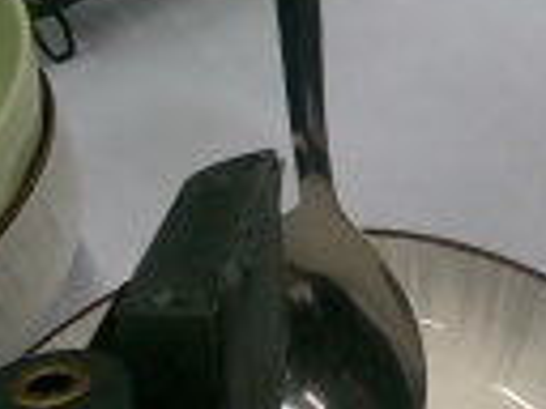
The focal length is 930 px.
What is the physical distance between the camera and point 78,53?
0.360 m

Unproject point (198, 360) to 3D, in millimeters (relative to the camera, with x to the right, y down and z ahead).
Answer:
(-5, 12, 73)

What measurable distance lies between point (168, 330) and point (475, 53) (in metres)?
0.261

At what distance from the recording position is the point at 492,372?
8.41 inches

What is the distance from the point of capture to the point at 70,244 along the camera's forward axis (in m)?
0.254

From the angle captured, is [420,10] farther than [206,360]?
Yes

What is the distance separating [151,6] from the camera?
1.211 ft

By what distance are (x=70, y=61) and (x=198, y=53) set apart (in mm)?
50

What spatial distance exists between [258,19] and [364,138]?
0.078 m

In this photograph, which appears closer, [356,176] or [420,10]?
[356,176]

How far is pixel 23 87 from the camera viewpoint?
217mm

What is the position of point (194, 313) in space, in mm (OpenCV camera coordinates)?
(-6, 8, 72)

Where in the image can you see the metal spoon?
[326,304]

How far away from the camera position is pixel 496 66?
307 millimetres

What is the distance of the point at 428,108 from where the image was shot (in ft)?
0.990

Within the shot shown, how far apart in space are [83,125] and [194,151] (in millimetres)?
46

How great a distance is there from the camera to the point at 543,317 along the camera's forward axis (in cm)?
20.4
